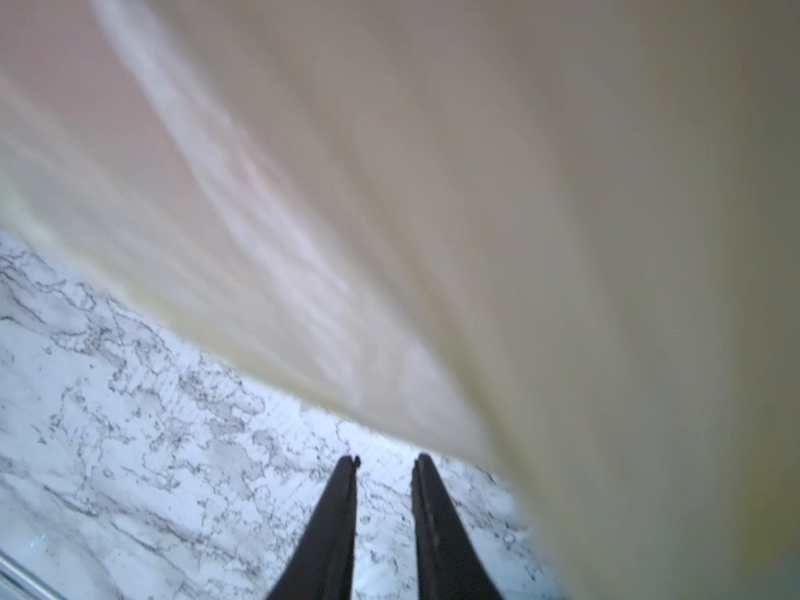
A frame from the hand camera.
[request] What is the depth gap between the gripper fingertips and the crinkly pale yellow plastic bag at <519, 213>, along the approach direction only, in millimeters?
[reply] 54 mm.
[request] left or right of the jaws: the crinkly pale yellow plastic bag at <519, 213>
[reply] Looks like right.
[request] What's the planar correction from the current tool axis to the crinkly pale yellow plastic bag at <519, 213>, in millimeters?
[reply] Move 45 mm to the right and 54 mm up.
